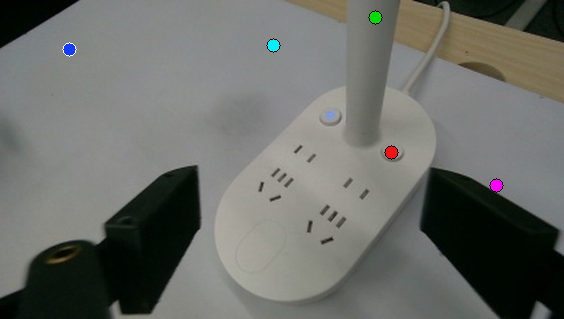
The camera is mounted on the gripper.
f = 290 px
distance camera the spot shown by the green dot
120 mm
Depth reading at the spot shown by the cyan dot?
316 mm
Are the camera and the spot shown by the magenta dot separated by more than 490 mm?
No
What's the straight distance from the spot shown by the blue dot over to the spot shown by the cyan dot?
296 mm
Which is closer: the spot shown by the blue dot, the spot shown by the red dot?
The spot shown by the red dot
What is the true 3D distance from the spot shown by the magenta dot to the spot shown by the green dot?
156 mm
